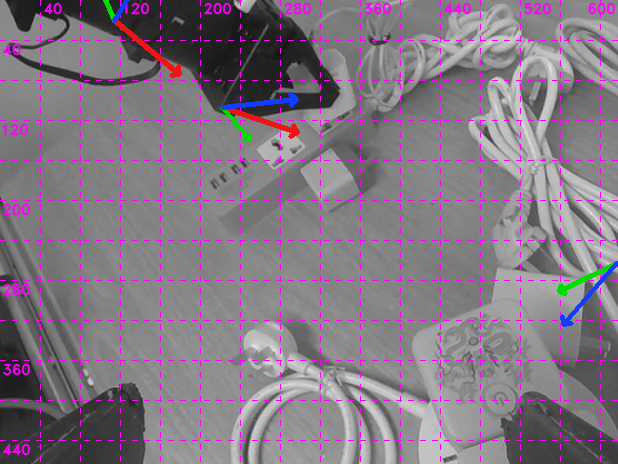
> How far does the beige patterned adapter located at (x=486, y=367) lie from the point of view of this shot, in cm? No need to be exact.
I'd estimate 21 cm.
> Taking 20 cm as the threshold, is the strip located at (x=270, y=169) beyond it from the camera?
Yep.
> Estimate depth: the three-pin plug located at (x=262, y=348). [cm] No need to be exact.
Depth: 32 cm.
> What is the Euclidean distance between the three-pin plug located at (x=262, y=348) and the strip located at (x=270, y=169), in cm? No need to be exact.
Looks like 15 cm.
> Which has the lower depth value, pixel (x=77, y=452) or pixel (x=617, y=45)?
It looks like pixel (x=77, y=452) is nearer.
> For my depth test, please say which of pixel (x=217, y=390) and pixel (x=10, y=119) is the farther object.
Pixel (x=10, y=119).
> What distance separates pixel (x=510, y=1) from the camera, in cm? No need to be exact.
It's 47 cm away.
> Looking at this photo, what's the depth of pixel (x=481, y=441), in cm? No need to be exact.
I'd say 20 cm.
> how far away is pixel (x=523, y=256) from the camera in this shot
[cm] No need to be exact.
About 30 cm from the camera.
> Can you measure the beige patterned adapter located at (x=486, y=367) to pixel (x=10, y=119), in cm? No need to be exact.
63 cm
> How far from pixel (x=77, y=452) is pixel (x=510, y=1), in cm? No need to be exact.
Somewhere around 53 cm.
